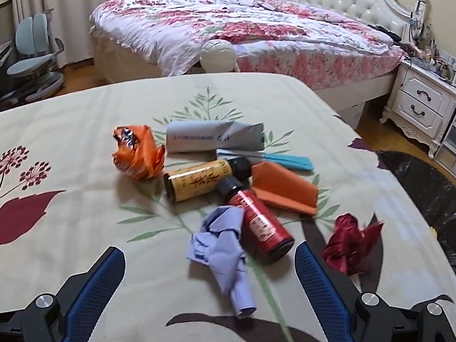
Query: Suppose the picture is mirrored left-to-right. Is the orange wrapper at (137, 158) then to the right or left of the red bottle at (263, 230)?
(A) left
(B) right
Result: (B)
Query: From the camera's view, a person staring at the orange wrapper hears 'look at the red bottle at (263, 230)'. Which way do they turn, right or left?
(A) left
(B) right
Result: (B)
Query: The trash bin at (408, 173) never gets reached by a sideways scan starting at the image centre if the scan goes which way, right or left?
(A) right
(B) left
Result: (B)
